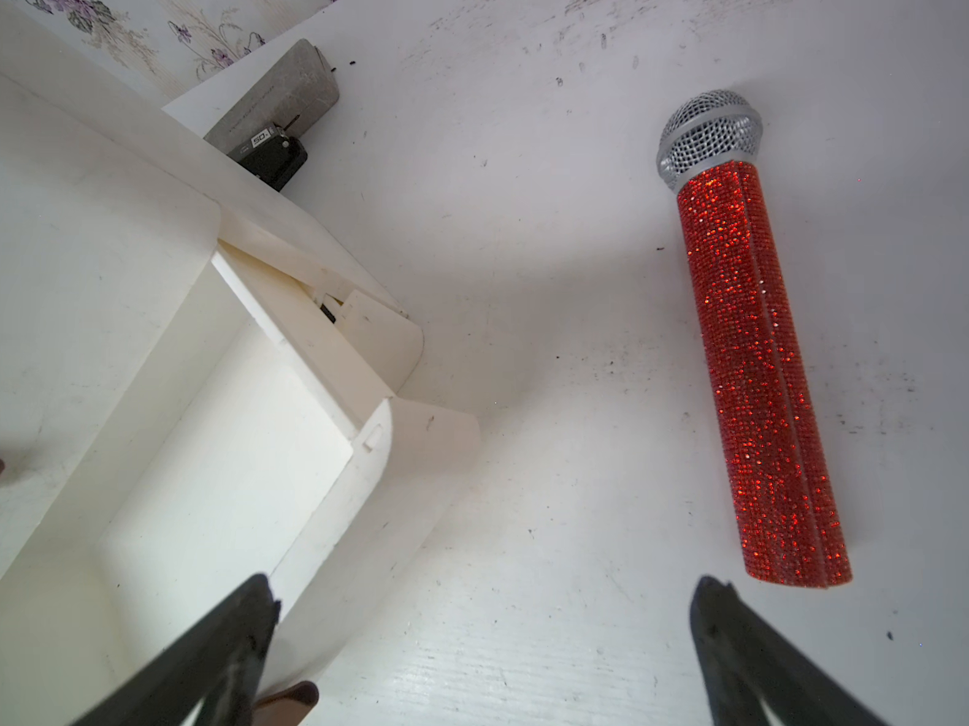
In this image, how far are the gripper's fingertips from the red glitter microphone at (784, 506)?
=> It measures 156 mm.
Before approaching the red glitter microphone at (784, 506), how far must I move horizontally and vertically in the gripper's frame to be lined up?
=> The gripper should go 132 mm right and 42 mm down.
